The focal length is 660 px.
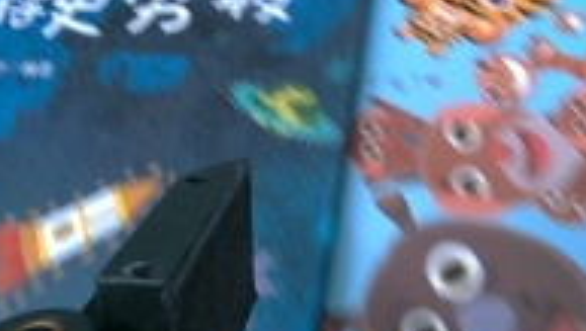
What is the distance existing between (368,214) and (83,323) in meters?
0.10

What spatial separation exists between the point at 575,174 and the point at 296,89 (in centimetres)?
7.3

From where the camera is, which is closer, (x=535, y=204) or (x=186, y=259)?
(x=186, y=259)

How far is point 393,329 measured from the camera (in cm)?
13.8

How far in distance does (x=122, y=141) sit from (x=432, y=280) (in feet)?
0.28

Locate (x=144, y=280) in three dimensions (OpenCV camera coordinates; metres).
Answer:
(-0.014, 0.011, 0.067)

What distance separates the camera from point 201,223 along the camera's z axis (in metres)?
0.08

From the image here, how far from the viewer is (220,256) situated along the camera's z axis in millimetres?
80

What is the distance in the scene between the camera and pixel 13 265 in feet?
0.52

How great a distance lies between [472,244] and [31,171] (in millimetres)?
109

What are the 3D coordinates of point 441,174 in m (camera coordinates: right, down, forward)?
(0.036, 0.002, 0.156)

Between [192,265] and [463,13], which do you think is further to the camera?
[463,13]

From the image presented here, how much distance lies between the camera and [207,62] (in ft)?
0.60

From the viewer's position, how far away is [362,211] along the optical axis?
0.506 feet

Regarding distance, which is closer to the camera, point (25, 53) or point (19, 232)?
point (19, 232)

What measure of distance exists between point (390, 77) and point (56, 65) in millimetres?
93

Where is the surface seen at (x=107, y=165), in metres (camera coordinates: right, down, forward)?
(-0.045, 0.000, 0.169)

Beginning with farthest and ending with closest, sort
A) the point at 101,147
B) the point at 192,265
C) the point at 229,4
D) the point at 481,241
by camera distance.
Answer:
the point at 229,4
the point at 101,147
the point at 481,241
the point at 192,265

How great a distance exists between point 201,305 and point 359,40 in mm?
120

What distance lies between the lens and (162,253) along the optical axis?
0.07 metres

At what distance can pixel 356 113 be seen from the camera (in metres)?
0.17

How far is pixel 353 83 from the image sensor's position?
17.1 cm

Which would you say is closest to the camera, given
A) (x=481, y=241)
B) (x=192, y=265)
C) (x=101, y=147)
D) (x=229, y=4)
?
(x=192, y=265)
